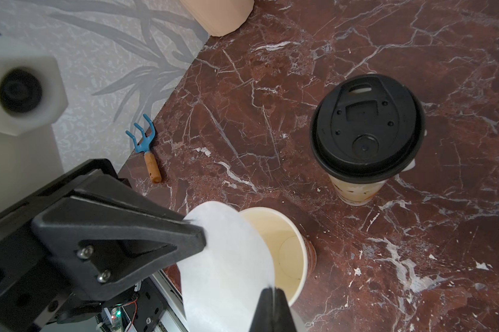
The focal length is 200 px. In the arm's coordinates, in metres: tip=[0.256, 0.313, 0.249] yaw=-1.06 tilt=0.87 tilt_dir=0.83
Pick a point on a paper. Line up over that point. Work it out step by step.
Paper: pixel (226, 274)
Going straight down, the gripper lands at: (304, 283)
Offset right in the picture ~ -0.036 m
Offset up in the picture ~ 0.007 m
Picture right, in the arm's axes = (cos(yaw), sin(yaw)) = (cos(-1.06), sin(-1.06)) = (0.489, -0.872)
Picture up, in the arm's axes = (-sin(yaw), cos(yaw)) = (0.872, 0.489)
Move = offset right * picture right + offset up * picture up = -0.036 * (0.489, -0.872) + 0.007 * (0.872, 0.489) = (-0.011, 0.035) m
Goal = tip + move = (0.256, 0.313) + (-0.011, 0.035) = (0.245, 0.348) m
Distance to move = sqrt((-0.011)**2 + 0.035**2) = 0.037 m
Lined up before moving (within 0.02 m)? 0.037 >= 0.02, so no
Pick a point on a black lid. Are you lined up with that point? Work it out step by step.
Black lid: pixel (368, 115)
Going straight down, the gripper lands at: (304, 283)
Offset right in the picture ~ 0.062 m
Offset up in the picture ~ 0.119 m
Picture right, in the arm's axes = (cos(yaw), sin(yaw)) = (cos(-1.06), sin(-1.06)) = (0.489, -0.872)
Picture up, in the arm's axes = (-sin(yaw), cos(yaw)) = (0.872, 0.489)
Move = offset right * picture right + offset up * picture up = 0.062 * (0.489, -0.872) + 0.119 * (0.872, 0.489) = (0.134, 0.004) m
Goal = tip + move = (0.256, 0.313) + (0.134, 0.004) = (0.390, 0.317) m
Distance to move = sqrt(0.134**2 + 0.004**2) = 0.134 m
Lined up (within 0.02 m)? 0.134 >= 0.02, so no
